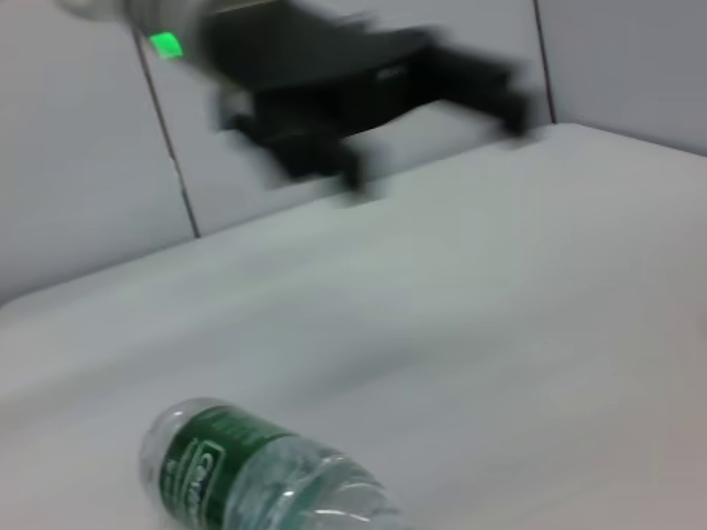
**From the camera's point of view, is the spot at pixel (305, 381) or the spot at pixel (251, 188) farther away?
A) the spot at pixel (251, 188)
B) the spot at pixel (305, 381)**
A) the spot at pixel (251, 188)

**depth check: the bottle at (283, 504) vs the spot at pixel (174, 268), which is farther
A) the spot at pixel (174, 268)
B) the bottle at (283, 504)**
A) the spot at pixel (174, 268)

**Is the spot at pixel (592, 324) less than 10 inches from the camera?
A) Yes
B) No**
B) No

